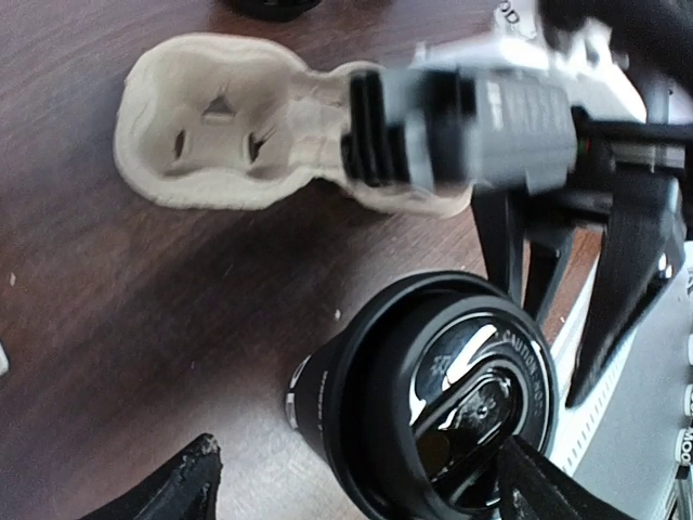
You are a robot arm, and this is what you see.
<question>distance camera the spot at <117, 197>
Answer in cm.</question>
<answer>Somewhere near 17.4 centimetres.</answer>
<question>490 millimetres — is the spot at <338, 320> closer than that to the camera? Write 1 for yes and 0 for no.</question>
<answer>1</answer>
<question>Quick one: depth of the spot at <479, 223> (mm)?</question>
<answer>It's about 140 millimetres away.</answer>
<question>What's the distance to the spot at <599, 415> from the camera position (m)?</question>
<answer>Roughly 0.314 metres.</answer>
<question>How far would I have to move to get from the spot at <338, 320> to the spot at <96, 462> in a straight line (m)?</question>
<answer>0.166 metres or so.</answer>
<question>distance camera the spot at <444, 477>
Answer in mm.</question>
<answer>About 91 millimetres from the camera.</answer>
